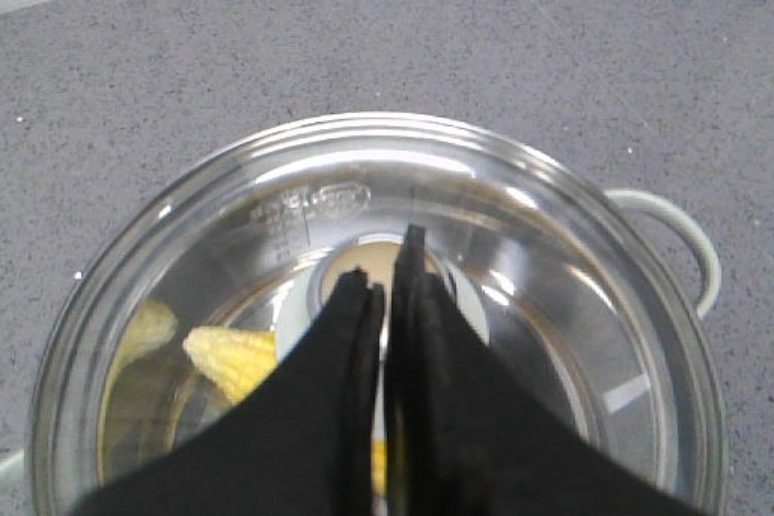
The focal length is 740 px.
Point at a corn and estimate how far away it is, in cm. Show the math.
Location: (237, 358)
Opposite edges: (206, 376), (251, 331)
Size in the image = sqrt((251 - 206)^2 + (376 - 331)^2) = 64 px
Actual size: about 2.7 cm
Depth = focal length * actual size / size in the image = 740 * 2.7 / 64 = 31.2 cm
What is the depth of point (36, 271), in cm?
44.5
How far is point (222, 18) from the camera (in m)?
0.59
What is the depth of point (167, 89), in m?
0.54
